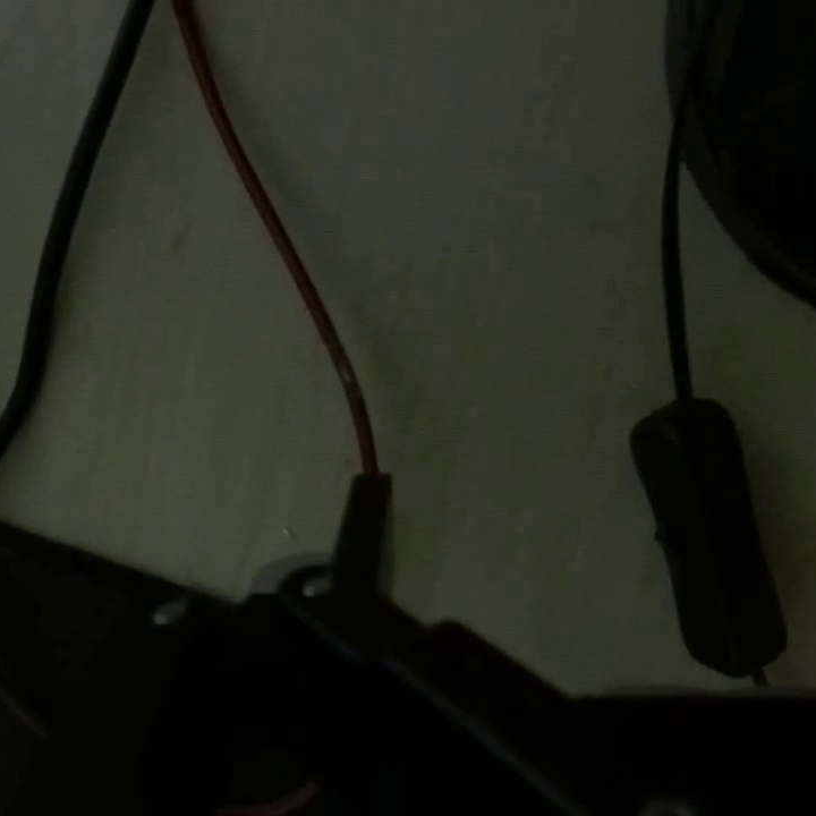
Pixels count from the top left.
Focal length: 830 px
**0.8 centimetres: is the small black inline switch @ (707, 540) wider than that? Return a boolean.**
True

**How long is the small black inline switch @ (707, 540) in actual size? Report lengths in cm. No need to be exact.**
Roughly 6 centimetres.

